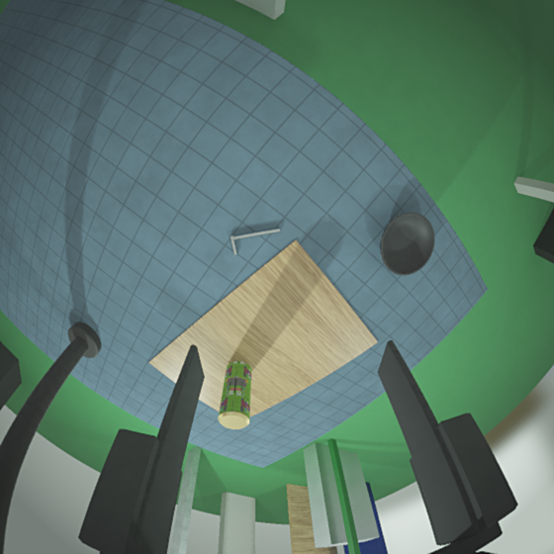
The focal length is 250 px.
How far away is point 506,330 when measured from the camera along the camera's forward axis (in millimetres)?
1452

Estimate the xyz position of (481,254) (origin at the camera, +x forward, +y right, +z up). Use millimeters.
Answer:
(1163, 1249, 136)

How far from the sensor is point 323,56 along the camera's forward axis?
765 mm

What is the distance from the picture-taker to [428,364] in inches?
58.59

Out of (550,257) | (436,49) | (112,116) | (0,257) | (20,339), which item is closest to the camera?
(112,116)

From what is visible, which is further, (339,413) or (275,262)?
(339,413)

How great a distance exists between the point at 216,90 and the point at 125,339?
0.498 meters

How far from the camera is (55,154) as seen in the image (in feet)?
0.959

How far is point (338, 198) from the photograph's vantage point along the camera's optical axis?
1.184ft

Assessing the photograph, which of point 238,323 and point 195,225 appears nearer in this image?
point 195,225

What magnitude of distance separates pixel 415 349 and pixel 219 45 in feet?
2.292

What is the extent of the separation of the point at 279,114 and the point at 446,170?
44.12 inches

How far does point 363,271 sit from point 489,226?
4.410 ft

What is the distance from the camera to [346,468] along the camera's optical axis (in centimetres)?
170.4

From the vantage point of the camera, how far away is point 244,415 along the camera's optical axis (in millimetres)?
359

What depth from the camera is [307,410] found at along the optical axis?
555 millimetres

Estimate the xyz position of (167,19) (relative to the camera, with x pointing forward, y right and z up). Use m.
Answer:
(0.219, -0.178, 0.419)
